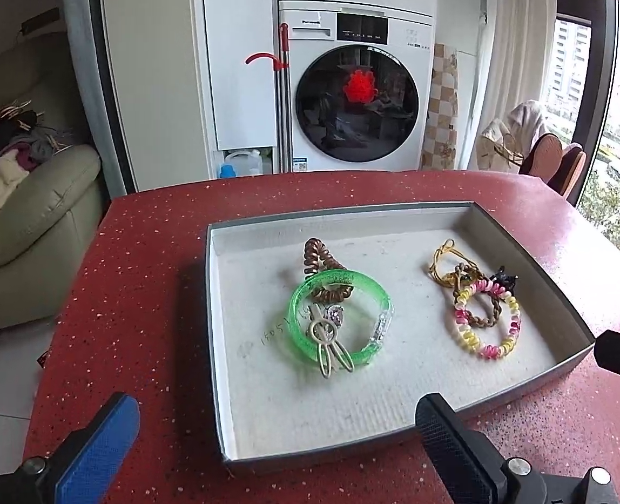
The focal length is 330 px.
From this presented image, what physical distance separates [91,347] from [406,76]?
4.389 feet

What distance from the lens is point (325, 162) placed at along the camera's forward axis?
1341mm

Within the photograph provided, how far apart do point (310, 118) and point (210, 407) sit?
47.25 inches

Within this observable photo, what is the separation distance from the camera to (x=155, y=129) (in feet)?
2.899

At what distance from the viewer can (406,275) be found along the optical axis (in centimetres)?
28.9

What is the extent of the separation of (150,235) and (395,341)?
27.7 centimetres

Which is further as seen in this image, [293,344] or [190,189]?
[190,189]

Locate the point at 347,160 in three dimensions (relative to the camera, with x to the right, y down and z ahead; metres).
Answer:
(0.159, -0.380, 1.346)

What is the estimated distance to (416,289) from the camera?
27.6 centimetres

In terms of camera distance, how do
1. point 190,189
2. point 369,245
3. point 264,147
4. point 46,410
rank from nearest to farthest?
point 46,410 < point 369,245 < point 190,189 < point 264,147

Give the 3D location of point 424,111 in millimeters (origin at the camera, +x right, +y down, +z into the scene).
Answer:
(485, -596, 1255)

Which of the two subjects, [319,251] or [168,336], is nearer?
[168,336]

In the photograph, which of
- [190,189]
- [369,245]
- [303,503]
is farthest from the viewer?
[190,189]

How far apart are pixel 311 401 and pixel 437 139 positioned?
1463 mm

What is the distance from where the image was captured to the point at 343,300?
26.0 cm

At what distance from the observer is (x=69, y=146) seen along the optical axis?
857mm

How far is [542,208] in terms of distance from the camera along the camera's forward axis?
44.3 cm

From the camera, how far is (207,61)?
104.5 cm

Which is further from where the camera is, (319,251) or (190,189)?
(190,189)

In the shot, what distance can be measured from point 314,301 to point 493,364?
0.492ft

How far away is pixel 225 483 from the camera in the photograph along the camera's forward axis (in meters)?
0.148

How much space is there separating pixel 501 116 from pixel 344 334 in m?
1.297

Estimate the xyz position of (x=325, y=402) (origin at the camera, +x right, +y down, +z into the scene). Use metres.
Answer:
(0.011, 0.092, 0.190)
